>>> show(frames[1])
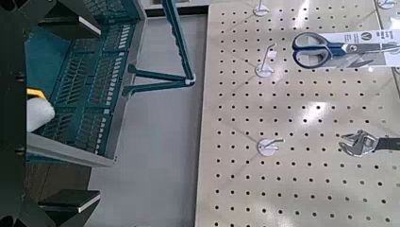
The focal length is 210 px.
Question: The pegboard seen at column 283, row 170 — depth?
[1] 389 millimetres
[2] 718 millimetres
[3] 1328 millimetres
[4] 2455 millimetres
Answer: [1]

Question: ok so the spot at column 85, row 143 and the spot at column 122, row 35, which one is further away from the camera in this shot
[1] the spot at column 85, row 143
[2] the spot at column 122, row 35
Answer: [2]

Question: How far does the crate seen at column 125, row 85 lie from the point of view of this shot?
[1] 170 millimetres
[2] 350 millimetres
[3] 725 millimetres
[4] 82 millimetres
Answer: [2]

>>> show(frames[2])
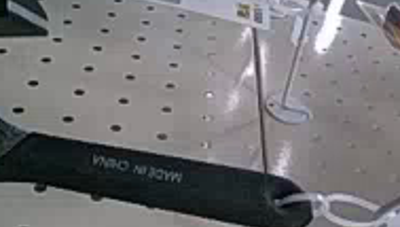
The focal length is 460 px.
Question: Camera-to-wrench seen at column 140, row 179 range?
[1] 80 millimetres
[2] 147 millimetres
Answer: [2]

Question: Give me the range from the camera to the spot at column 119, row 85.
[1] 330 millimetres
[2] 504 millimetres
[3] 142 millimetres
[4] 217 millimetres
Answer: [1]

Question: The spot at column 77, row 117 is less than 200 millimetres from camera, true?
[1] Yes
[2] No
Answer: [2]

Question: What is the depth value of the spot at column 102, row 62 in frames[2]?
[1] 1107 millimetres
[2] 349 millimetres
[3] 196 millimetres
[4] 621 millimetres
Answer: [2]

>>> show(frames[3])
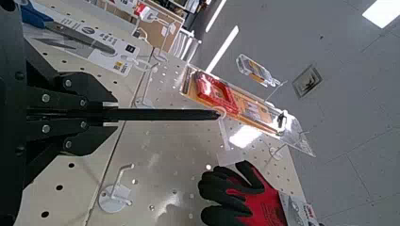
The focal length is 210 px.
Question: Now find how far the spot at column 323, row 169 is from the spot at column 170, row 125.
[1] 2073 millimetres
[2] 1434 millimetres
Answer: [2]

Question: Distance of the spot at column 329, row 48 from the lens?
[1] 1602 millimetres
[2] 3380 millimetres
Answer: [1]

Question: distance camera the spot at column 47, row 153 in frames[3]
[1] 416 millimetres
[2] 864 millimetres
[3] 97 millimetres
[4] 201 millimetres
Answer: [3]

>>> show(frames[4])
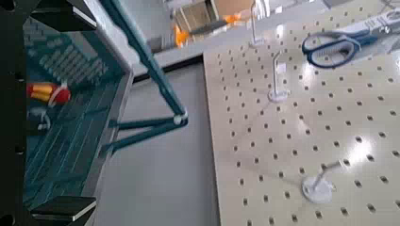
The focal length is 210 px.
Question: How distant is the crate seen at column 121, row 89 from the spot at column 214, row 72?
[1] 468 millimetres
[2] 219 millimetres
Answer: [2]

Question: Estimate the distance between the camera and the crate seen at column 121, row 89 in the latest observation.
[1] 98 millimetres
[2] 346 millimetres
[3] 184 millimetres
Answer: [2]

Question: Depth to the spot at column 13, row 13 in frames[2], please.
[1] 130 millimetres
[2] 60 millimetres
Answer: [1]

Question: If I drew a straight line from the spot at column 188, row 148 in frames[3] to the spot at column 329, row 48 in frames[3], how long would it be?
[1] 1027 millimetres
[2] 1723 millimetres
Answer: [2]

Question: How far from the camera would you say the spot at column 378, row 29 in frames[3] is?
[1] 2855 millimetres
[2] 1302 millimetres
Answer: [2]

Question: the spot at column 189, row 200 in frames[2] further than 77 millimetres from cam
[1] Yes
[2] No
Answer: [1]

